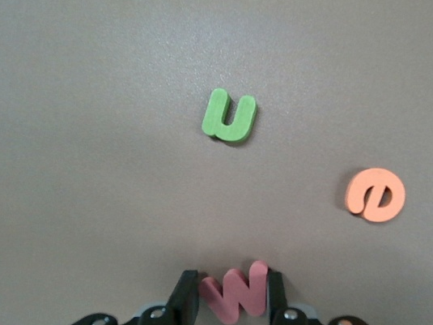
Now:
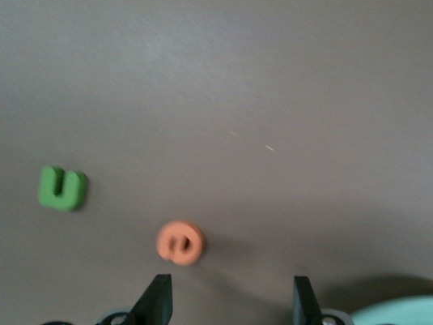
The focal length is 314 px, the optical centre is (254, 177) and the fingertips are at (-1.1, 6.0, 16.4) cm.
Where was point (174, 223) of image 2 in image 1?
[375, 171]
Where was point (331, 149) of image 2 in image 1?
out of view
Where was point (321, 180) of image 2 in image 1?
out of view
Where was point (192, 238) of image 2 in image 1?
[395, 190]
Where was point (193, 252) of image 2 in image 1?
[394, 206]
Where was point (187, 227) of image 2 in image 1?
[391, 176]
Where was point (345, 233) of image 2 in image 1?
out of view
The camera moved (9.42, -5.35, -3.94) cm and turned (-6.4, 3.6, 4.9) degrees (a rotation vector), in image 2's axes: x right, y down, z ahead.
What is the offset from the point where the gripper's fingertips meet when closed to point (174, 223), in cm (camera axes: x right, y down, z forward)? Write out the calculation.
Match in image 1: (375, 171)
Lens distortion: small
Without the rotation = (375, 171) rotated by (6.4, -3.6, -4.9) degrees = (352, 127)
Disparity in x = 352 - 174 = 178 px
Pixels from centre = 352 - 254 = 98 px
Depth = (focal length · move right - pixels from centre · move ahead) / disparity = (314 · 9.42 - 98 · (-3.94)) / 178 = (2957.88 - (-386.12)) / 178 = 3344 / 178 = 18.8 cm
Right of the camera = (x - centre x) · depth / focal length = (174 - 254) · 18.8 / 314 = -4.8 cm
Down from the camera = (y - centre y) · depth / focal length = (223 - 177) · 18.8 / 314 = 2.8 cm
From the fingertips = (right, down, depth) - fingertips = (-4.8, 2.8, 18.8) - (-1.1, 6.0, 16.4) = (-3.7, -3.2, 2.4) cm
If I closed now, would that point be between the fingertips? no
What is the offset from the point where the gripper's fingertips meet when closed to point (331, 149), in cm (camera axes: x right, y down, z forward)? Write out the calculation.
Match in image 1: out of view, so can't triangulate
Depth by eye ≈ 18.8 cm
Right of the camera = (x - centre x) · depth / focal length = (331 - 254) · 18.8 / 314 = 4.6 cm
Down from the camera = (y - centre y) · depth / focal length = (149 - 177) · 18.8 / 314 = -1.7 cm
From the fingertips = (right, down, depth) - fingertips = (4.6, -1.7, 18.8) - (-1.1, 6.0, 16.4) = (5.7, -7.7, 2.4) cm
If I closed now, would that point be between the fingertips? no
